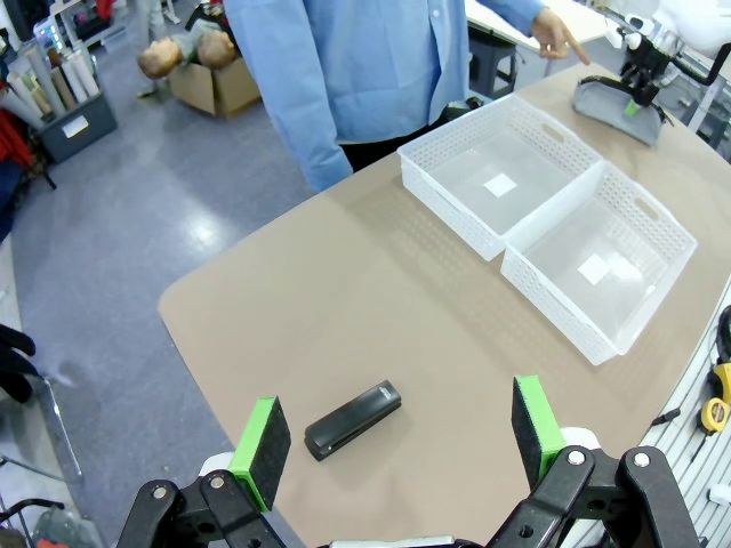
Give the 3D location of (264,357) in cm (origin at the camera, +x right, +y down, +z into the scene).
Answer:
(-13.3, 9.9, 51.6)

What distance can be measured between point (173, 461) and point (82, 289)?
3.153 ft

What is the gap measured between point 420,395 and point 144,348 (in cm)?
137.7

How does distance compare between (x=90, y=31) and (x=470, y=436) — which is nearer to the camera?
(x=470, y=436)

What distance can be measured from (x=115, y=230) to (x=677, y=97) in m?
3.81

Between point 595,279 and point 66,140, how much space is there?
2.87 m

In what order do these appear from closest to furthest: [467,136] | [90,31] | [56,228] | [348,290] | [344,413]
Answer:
[344,413]
[348,290]
[467,136]
[56,228]
[90,31]

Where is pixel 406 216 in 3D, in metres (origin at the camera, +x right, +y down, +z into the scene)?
(0.059, -0.099, 0.629)

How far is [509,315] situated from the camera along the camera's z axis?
1.781 ft

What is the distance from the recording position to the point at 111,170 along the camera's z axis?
2038 mm

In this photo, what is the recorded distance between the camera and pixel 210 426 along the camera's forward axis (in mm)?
1320

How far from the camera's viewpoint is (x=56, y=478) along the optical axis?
1072 millimetres

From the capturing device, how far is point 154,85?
248.9 cm

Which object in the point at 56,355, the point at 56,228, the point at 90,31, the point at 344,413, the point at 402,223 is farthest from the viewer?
the point at 90,31

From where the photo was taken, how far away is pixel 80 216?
186.6cm

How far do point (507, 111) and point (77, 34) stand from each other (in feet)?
13.97

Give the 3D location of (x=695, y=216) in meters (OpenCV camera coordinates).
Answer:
(0.656, -0.129, 0.640)

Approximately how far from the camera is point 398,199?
64.7 centimetres

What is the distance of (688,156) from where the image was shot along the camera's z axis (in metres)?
0.73

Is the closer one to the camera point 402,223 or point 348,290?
point 348,290

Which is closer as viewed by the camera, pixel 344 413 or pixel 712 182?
pixel 344 413

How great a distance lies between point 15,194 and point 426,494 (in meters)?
3.02

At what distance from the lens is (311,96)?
581 mm
